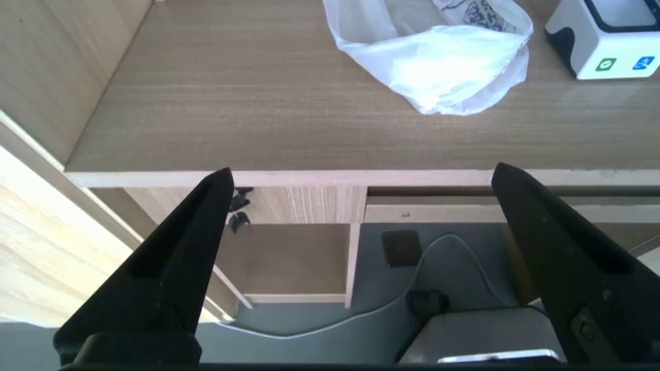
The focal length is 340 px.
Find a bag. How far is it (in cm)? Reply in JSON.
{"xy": [433, 52], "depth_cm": 34.5}
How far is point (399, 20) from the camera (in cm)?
48.0
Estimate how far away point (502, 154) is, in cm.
36.9
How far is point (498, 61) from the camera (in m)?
0.358
